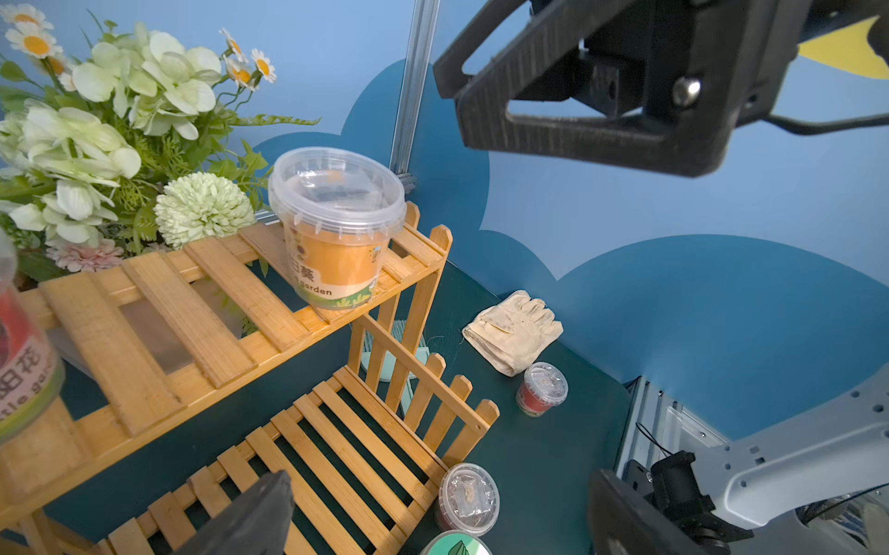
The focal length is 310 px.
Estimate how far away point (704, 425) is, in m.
0.602
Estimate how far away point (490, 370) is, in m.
0.549
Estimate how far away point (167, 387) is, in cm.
13.5
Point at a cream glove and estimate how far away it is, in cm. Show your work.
Location: (514, 328)
Endpoints: (492, 307), (538, 355)
Size in pixels = sqrt((538 - 492)**2 + (355 - 307)**2) = 66 px
Actual size ~ 12.4 cm
Depth = focal length * actual size / size in pixels = 310 * 12.4 / 66 = 58.2 cm
